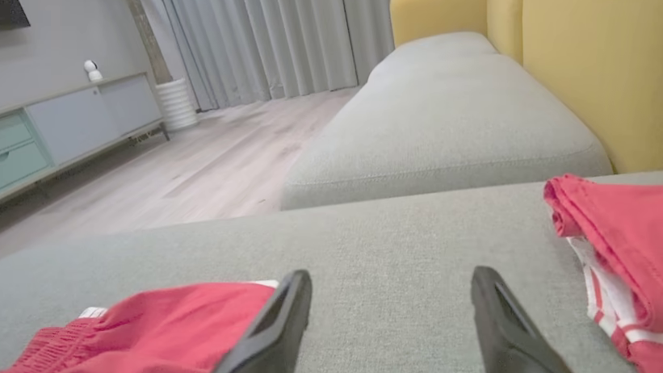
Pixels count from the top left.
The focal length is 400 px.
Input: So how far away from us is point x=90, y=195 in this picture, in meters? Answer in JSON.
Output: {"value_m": 2.303}
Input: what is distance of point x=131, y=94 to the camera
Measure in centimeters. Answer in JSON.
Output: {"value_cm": 296.2}
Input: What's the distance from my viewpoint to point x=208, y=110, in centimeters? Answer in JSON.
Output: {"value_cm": 430.1}
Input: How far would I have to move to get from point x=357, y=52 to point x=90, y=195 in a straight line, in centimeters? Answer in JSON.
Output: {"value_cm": 246.4}
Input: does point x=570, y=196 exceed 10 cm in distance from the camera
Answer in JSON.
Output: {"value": true}
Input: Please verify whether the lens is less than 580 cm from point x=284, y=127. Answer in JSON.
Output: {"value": true}
